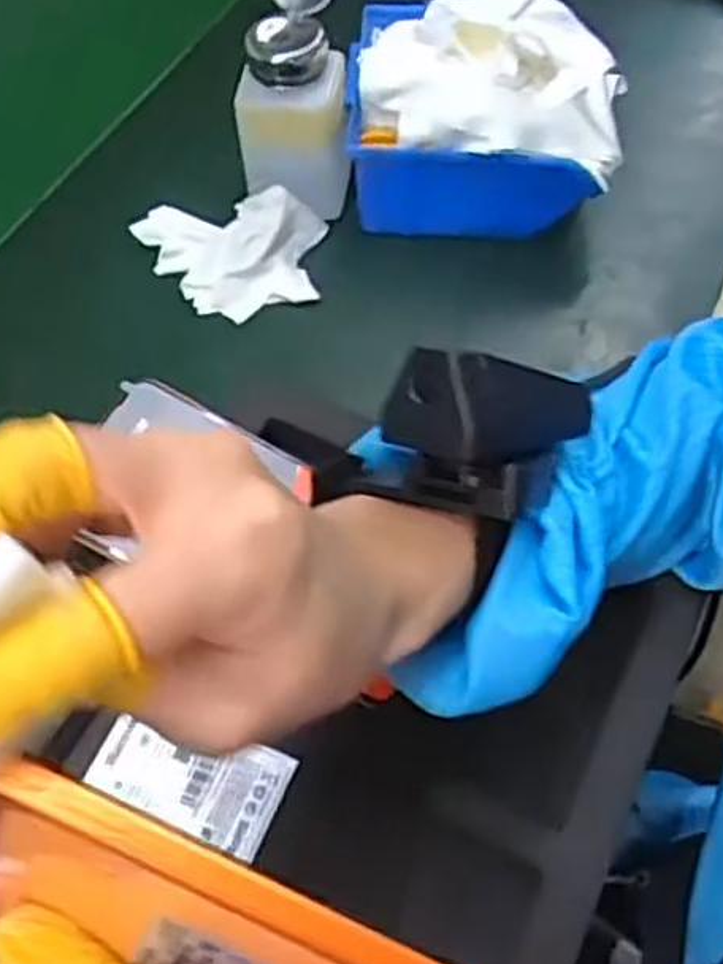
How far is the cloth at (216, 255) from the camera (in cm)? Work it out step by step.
Opposite edges: (155, 261), (328, 231)
True size ~ 9.4 cm
Size in the image = sqrt((328 - 155)**2 + (261 - 231)**2) = 176 px
Focal length ~ 1010 px
Distance from the camera = focal length * true size / size in the image = 1010 * 9.4 / 176 = 53.9 cm
